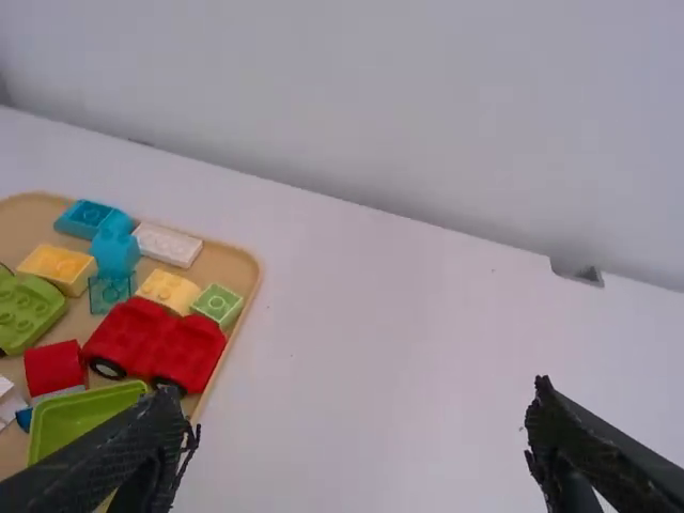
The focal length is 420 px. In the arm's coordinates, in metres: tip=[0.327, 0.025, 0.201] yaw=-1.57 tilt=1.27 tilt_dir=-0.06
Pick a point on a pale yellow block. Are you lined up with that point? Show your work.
Pale yellow block: pixel (168, 289)
Going straight down, the gripper lands: below the picture
Error right in the picture ≈ -0.122 m
Error up in the picture ≈ 0.198 m
Picture right, in the arm's axes = (cos(yaw), sin(yaw)) = (cos(-1.57), sin(-1.57)) = (0.001, -1.000)
Picture up, in the arm's axes = (-sin(yaw), cos(yaw)) = (1.000, 0.001)
Move = error right * picture right + error up * picture up = -0.122 * (0.001, -1.000) + 0.198 * (1.000, 0.001) = (0.198, 0.122) m
New position = tip + move = (0.327, 0.025) + (0.198, 0.122) = (0.525, 0.147) m
Distance to move = sqrt(0.198^2 + 0.122^2) = 0.233 m
Lined up (within 0.02 m)? 0.233 >= 0.02, so no
